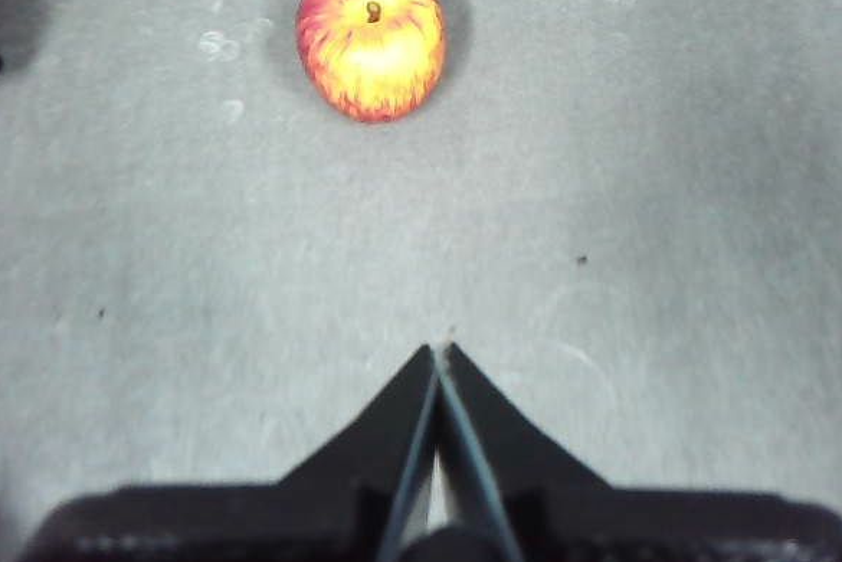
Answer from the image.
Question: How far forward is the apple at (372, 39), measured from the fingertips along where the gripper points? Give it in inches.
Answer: 8.1

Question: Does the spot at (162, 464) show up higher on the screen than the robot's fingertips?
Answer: no

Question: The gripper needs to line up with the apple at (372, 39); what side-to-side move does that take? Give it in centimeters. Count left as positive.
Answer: 3.3

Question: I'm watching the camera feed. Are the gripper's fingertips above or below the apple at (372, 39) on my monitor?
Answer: below

